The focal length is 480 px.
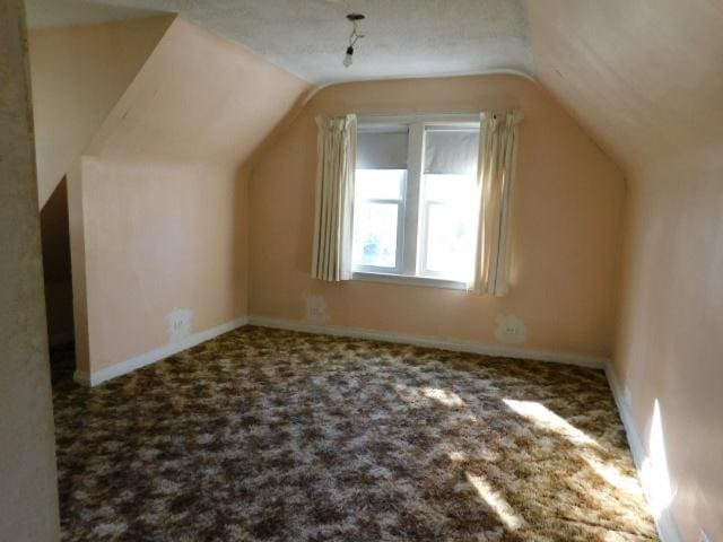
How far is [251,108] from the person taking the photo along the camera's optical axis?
395 centimetres

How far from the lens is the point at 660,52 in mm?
1510

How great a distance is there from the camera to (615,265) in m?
3.79

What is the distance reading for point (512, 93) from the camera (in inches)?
153

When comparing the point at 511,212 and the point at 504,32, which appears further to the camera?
the point at 511,212

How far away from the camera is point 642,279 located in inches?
113

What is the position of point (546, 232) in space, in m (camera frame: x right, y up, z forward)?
(1.50, 0.32, 3.93)

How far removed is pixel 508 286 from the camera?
404 cm

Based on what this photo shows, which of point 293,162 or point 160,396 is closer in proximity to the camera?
point 160,396

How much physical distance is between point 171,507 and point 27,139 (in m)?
1.89

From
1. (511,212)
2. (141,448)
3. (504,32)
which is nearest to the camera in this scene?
(141,448)

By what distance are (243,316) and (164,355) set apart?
44.8 inches

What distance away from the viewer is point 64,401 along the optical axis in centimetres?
301

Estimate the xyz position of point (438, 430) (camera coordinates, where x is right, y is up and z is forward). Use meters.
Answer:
(0.45, -0.92, 2.79)

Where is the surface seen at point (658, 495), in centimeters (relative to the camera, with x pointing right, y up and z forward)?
(127, -96, 206)

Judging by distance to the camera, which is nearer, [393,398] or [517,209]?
[393,398]

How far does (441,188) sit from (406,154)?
1.43ft

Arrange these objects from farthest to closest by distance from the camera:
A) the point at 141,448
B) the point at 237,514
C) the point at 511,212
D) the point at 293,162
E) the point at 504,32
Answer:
the point at 293,162 → the point at 511,212 → the point at 504,32 → the point at 141,448 → the point at 237,514

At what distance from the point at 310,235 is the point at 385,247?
0.74m

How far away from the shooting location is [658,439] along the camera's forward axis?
217 centimetres

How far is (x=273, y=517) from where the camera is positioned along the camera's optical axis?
2.00 m

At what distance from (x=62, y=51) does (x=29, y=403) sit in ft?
10.7

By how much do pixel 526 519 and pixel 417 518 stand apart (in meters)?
0.46
